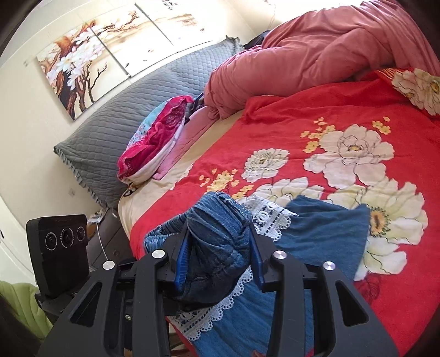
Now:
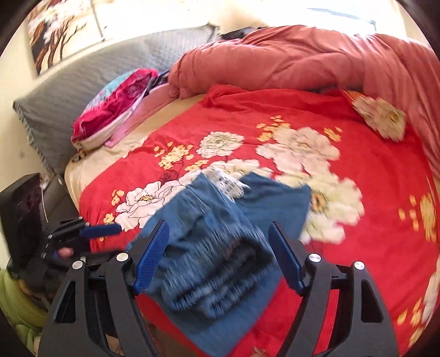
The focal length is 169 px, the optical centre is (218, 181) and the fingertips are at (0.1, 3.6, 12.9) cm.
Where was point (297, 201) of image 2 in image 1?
[353, 229]
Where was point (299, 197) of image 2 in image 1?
[355, 223]
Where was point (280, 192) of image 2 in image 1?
[333, 217]
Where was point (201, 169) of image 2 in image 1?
[246, 196]
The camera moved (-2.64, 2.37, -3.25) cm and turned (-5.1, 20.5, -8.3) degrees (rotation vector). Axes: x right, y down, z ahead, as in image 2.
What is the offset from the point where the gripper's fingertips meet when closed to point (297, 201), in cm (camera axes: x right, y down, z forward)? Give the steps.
Match in image 1: (353, 229)
Lens distortion: too large to triangulate
Depth by eye ≈ 20.1 cm
Right of the camera ≈ 10.2 cm
Down from the camera ≈ 2.7 cm
From the fingertips = (right, down, depth) − fingertips = (10.2, 2.7, 20.1) − (0.1, 3.6, 12.9) = (10.1, -0.9, 7.2) cm
Between the fingers? no
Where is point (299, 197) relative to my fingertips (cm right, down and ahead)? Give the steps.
Match in image 1: (355, 223)
Lens distortion: too large to triangulate
Depth by eye ≈ 20.4 cm
Right of the camera ≈ 10.6 cm
Down from the camera ≈ 2.2 cm
From the fingertips = (right, down, depth) − fingertips = (10.6, 2.2, 20.4) − (0.1, 3.6, 12.9) = (10.5, -1.4, 7.5) cm
Between the fingers? no
